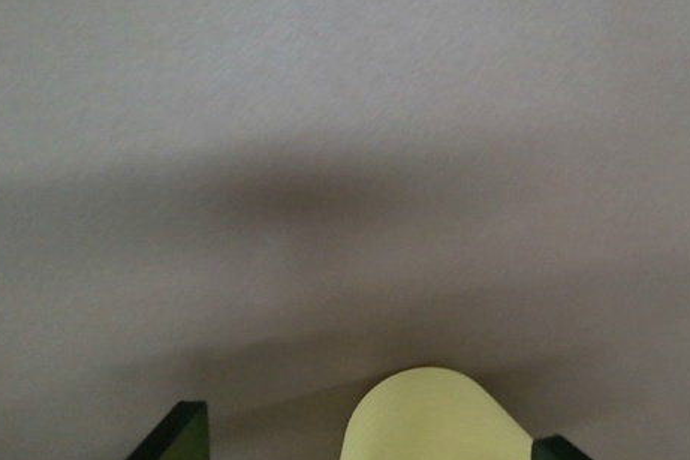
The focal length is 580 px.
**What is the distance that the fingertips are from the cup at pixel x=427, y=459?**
Looks like 2.8 cm.

